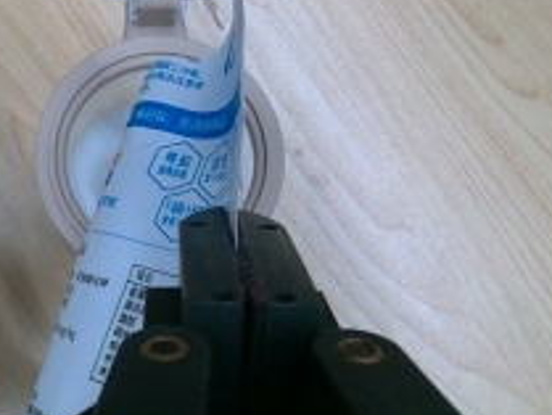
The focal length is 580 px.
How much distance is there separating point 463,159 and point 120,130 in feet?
0.627

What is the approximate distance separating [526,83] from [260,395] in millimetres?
287

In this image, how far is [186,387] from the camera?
0.065 meters

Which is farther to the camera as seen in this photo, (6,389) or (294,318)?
(6,389)

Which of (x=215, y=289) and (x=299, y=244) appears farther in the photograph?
(x=299, y=244)

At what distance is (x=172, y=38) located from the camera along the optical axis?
184 mm

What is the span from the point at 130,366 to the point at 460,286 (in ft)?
0.862

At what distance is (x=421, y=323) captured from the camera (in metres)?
0.299

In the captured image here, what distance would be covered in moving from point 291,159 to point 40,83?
0.412ft

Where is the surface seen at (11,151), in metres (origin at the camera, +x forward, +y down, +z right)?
(0.253, -0.026, -0.123)

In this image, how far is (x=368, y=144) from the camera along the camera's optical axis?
299 mm

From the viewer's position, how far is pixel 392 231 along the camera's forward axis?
0.981ft

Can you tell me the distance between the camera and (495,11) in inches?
12.65

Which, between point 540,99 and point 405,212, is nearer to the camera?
point 405,212

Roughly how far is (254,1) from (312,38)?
0.034 meters

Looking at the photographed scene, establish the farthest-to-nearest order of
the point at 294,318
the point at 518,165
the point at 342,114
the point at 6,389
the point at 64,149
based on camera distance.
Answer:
the point at 518,165, the point at 342,114, the point at 6,389, the point at 64,149, the point at 294,318

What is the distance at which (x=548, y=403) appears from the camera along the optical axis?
31.4 cm

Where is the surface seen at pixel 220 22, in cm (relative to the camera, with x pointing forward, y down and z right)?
(28.4, -9.0, -2.8)

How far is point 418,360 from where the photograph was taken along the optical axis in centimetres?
29.8

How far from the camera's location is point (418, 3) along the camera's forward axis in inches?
12.24

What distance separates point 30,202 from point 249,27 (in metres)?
0.135

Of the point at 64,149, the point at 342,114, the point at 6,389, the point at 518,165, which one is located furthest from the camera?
the point at 518,165

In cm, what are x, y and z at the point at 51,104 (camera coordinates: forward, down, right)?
(17.2, -3.2, -7.0)
